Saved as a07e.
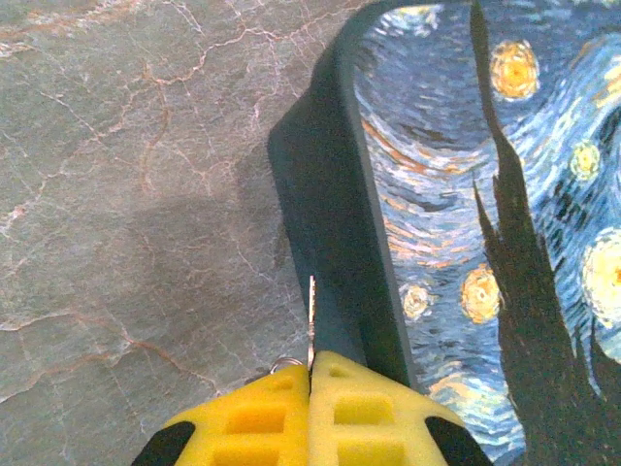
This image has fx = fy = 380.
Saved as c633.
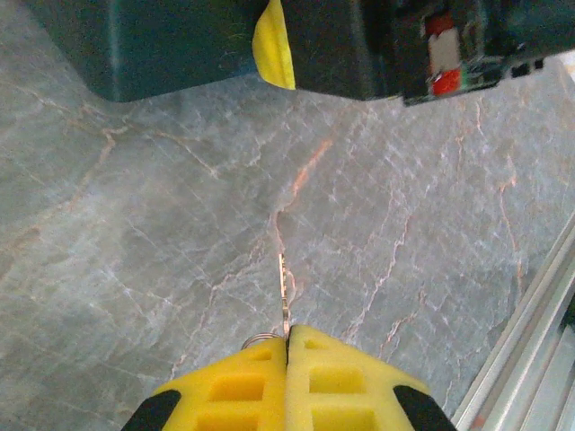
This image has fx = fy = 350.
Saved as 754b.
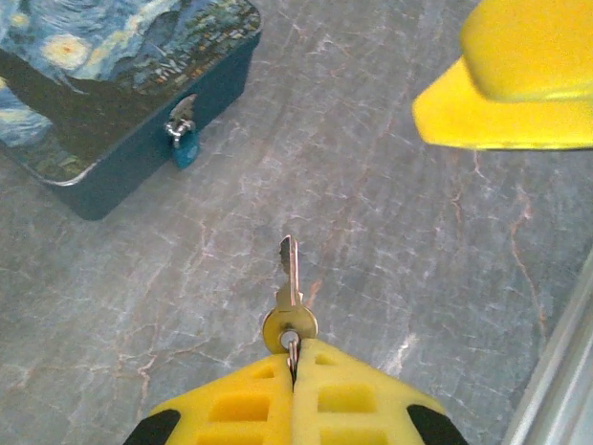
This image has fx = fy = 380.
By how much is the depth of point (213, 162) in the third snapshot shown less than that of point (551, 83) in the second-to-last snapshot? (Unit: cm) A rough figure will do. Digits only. 20
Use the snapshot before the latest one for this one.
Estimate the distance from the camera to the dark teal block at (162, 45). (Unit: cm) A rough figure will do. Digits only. 13
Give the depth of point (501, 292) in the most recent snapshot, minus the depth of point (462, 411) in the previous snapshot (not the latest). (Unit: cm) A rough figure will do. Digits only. 11
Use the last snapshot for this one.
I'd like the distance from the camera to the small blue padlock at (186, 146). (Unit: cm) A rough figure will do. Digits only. 26
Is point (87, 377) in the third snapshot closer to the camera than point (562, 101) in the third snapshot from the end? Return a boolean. False
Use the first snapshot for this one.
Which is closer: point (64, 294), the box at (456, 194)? box at (456, 194)
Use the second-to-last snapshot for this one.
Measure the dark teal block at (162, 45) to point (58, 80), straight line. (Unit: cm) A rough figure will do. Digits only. 7
